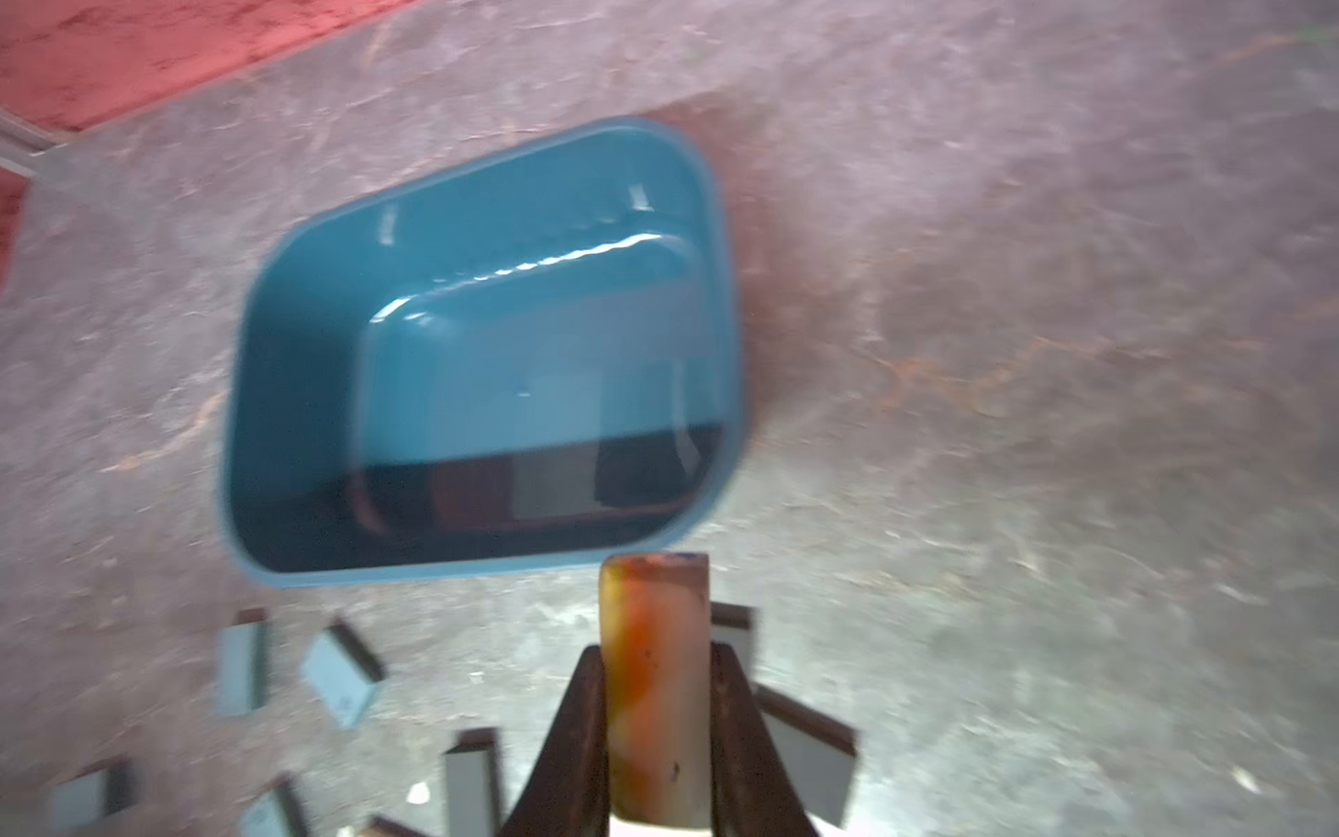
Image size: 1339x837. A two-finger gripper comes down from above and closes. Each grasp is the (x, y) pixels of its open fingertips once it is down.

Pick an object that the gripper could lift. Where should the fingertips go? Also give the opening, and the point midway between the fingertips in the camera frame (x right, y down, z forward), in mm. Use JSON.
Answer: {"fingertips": [[421, 611], [423, 528]], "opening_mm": 33, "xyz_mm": [-106, 65, 208]}

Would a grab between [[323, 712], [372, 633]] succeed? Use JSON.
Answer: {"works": true}

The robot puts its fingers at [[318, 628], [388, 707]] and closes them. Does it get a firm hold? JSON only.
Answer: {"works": true}

